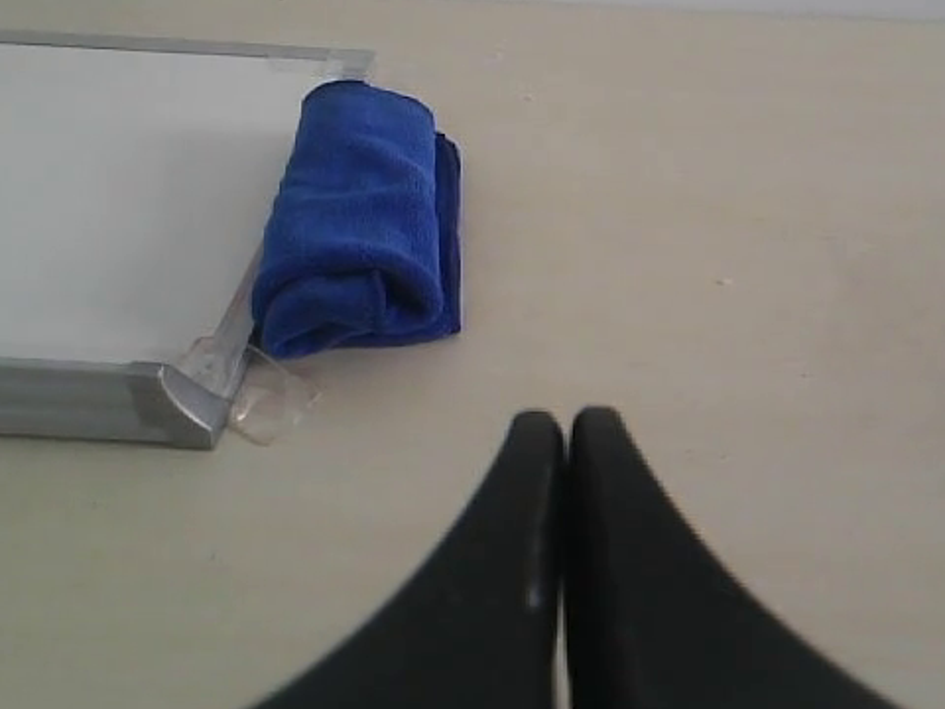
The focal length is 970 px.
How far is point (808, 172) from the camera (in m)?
0.505
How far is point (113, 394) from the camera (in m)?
0.329
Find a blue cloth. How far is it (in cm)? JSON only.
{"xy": [363, 245], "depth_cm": 37.1}
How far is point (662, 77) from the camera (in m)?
0.585
